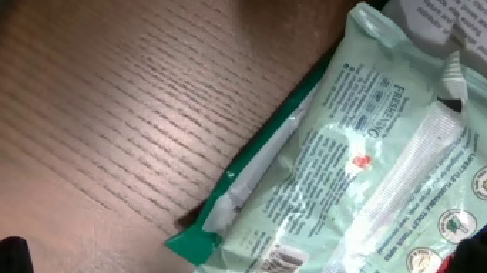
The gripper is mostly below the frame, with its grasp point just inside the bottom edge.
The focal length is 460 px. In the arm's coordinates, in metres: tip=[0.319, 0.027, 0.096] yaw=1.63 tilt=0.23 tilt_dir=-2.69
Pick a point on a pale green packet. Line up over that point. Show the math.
Pale green packet: pixel (385, 181)
Where the gripper would land: (256, 118)
Gap right in the image ~ 0.048 m
Gap up in the image ~ -0.012 m
Image right, in the arm's axes = (cos(yaw), sin(yaw)) = (cos(1.63), sin(1.63)) = (-0.059, 0.998)
Image up, in the arm's axes = (-sin(yaw), cos(yaw)) = (-0.998, -0.059)
Move = gap right * image right + gap up * image up = 0.048 * (-0.059, 0.998) + (-0.012) * (-0.998, -0.059) = (0.009, 0.049) m
Goal = tip + move = (0.319, 0.027) + (0.009, 0.049) = (0.328, 0.076) m
Distance to move = sqrt(0.009**2 + 0.049**2) = 0.050 m
Lined up already (within 0.02 m)? 0.050 >= 0.02, so no
